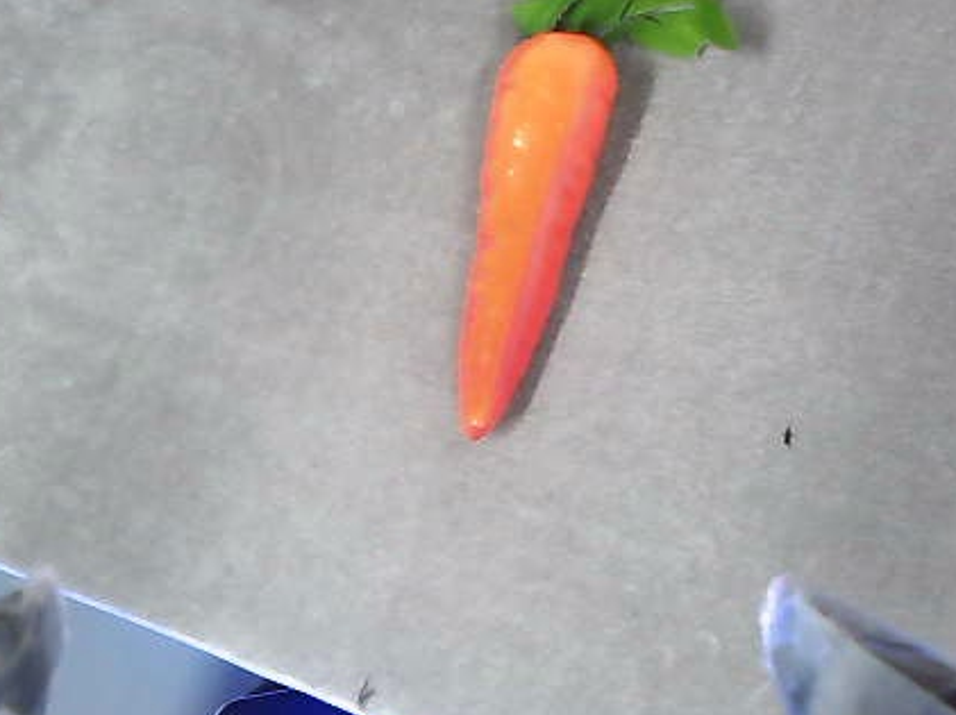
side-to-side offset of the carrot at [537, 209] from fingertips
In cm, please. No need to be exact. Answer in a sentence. Seen from the wrist camera, the carrot at [537, 209] is offset from the fingertips by 4 cm to the right.
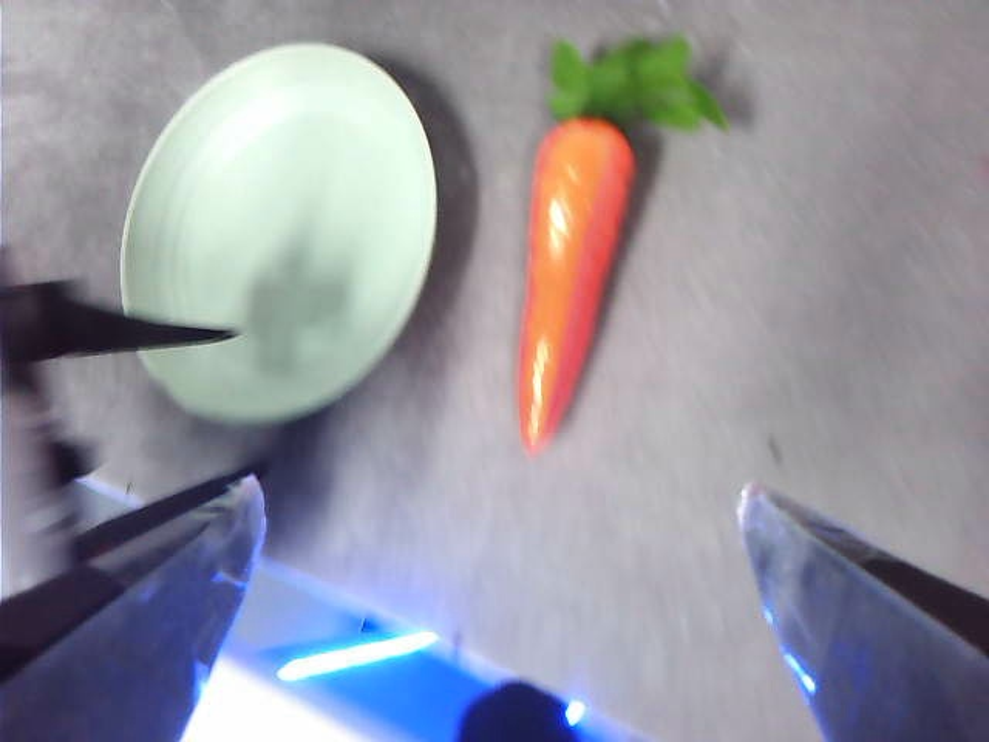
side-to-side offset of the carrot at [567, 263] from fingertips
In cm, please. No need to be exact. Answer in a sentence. Seen from the wrist camera, the carrot at [567, 263] is offset from the fingertips by 3 cm to the right.
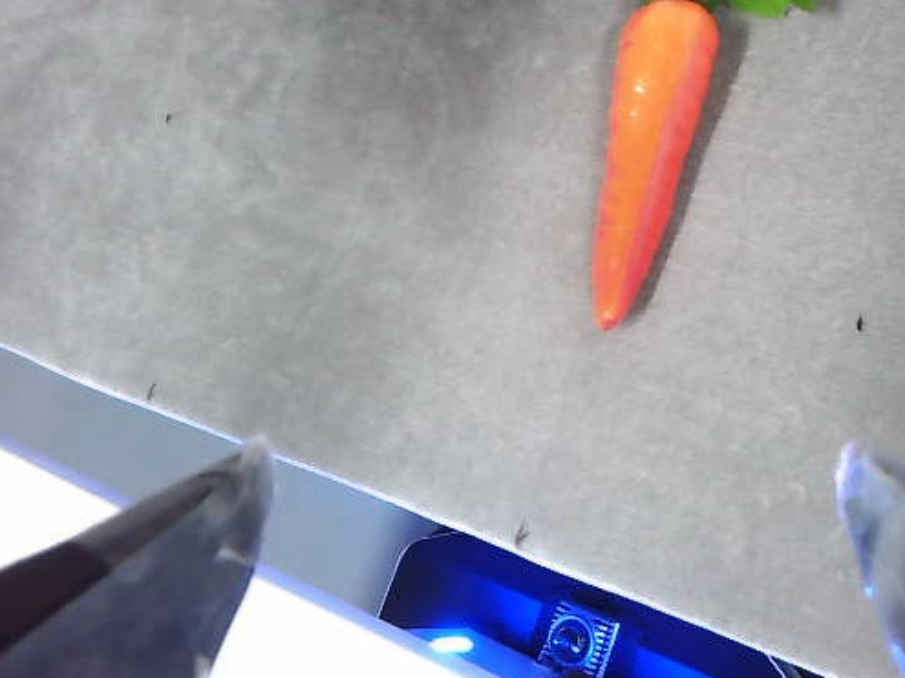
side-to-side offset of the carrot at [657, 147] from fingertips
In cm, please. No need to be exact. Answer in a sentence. Seen from the wrist camera, the carrot at [657, 147] is offset from the fingertips by 4 cm to the right.
